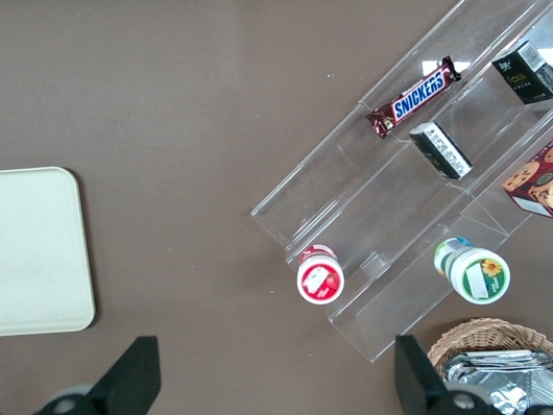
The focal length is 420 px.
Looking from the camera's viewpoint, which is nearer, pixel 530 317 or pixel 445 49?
pixel 445 49

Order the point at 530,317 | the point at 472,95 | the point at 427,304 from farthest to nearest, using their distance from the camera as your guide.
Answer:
the point at 530,317 > the point at 472,95 > the point at 427,304

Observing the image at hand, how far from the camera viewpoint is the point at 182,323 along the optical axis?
0.662 m

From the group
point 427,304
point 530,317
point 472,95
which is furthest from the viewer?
point 530,317

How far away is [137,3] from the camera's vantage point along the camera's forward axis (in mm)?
605

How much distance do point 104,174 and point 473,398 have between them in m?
0.631

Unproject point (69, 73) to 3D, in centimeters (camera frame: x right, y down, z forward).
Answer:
(-30.2, -19.7, 62.9)

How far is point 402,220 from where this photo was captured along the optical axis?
611mm

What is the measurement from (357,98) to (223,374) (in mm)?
473

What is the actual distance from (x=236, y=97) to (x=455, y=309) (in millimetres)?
464

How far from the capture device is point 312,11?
58.6 cm

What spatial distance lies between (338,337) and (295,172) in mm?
265

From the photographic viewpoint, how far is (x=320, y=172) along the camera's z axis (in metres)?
0.614

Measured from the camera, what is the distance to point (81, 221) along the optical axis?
2.146ft

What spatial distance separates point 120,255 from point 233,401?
289 millimetres

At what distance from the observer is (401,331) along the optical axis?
540 mm

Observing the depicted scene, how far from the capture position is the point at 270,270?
0.640 m

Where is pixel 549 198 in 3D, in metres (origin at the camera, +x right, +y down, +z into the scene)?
(0.250, -0.008, 0.365)

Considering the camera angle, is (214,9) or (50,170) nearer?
(214,9)

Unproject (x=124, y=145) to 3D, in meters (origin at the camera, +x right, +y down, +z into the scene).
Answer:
(-0.226, -0.093, 0.636)

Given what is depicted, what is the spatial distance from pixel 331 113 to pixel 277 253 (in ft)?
0.747

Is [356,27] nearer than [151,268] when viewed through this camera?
Yes

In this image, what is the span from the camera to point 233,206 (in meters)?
0.633
